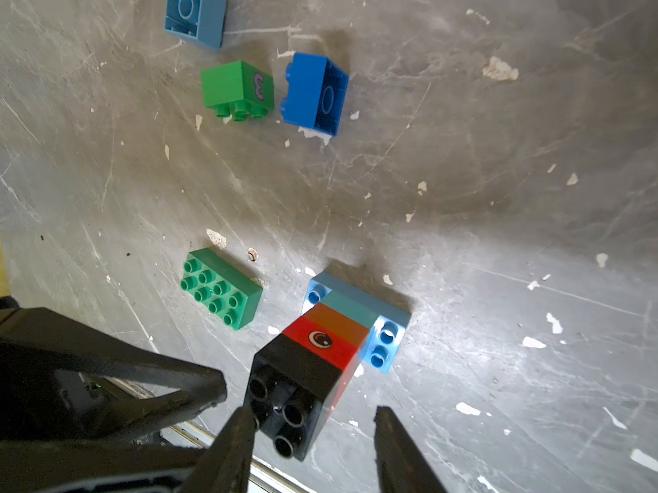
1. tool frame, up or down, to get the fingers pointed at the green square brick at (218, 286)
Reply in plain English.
In the tool frame, pointing straight at the green square brick at (218, 286) requires the gripper to move down.
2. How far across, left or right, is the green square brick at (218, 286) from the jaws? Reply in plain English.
Laterally, the green square brick at (218, 286) lies away from the gripper tips by 6.9 cm to the left.
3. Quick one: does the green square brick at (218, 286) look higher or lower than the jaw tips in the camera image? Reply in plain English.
In the camera image, the green square brick at (218, 286) appears higher than the jaw tips.
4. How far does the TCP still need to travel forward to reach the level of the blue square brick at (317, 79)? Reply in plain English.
For the fingertips to be even with the blue square brick at (317, 79), the arm must advance 10.9 cm.
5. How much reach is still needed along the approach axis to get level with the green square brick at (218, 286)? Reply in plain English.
In the gripper's forward direction, the gap from the tips to the green square brick at (218, 286) measures 12.7 cm.
